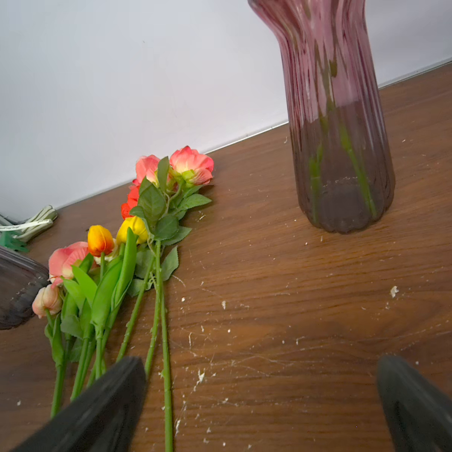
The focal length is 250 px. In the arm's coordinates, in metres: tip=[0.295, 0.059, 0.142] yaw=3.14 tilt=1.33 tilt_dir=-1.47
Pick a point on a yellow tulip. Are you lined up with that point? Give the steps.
Yellow tulip: at (101, 243)
Where the gripper would land, going straight down: (320, 444)
Error right in the image ~ -0.258 m
Error up in the image ~ 0.222 m
Image right, in the arm's axes = (cos(yaw), sin(yaw)) = (cos(3.14), sin(3.14)) = (-1.000, 0.002)
Image up, in the arm's axes = (-sin(yaw), cos(yaw)) = (-0.002, -1.000)
Move = error right * image right + error up * image up = -0.258 * (-1.000, 0.002) + 0.222 * (-0.002, -1.000) = (0.258, -0.223) m
Goal = tip + move = (0.295, 0.059) + (0.258, -0.223) = (0.553, -0.164) m
Length of the move = sqrt(0.258**2 + (-0.223)**2) = 0.341 m
Lined up (within 0.02 m)? 0.341 >= 0.02, so no
